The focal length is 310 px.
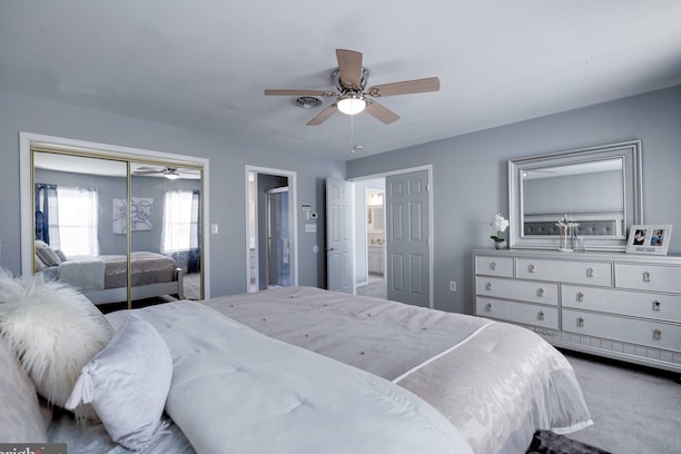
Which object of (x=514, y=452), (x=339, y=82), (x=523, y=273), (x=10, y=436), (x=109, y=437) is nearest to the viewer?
(x=10, y=436)

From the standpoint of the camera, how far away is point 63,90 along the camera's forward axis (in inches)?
108

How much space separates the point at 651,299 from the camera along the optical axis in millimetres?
2507

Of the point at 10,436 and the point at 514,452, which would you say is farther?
the point at 514,452

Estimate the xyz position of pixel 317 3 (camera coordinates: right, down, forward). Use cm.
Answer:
(-13, -123, 173)

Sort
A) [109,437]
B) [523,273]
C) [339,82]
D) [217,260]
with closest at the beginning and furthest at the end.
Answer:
[109,437]
[339,82]
[523,273]
[217,260]

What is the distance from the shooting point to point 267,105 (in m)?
3.05

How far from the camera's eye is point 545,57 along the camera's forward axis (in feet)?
7.39

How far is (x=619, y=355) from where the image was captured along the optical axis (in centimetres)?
263

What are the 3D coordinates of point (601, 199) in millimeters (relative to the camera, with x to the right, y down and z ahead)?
(2641, -274, 3078)

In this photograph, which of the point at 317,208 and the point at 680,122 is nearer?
the point at 680,122

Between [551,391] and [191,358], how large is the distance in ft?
5.30

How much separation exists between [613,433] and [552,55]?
2.53 m

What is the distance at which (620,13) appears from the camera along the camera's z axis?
5.93 ft

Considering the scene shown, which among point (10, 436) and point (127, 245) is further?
point (127, 245)

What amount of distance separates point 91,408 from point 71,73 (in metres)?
2.71

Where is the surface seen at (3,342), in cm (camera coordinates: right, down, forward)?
(-94, 32, 88)

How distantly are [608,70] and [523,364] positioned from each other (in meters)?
2.54

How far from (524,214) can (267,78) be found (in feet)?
10.2

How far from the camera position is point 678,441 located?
1755 mm

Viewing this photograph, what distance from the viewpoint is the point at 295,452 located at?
69cm

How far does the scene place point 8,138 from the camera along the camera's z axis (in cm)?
279

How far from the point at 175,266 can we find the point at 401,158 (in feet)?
11.4
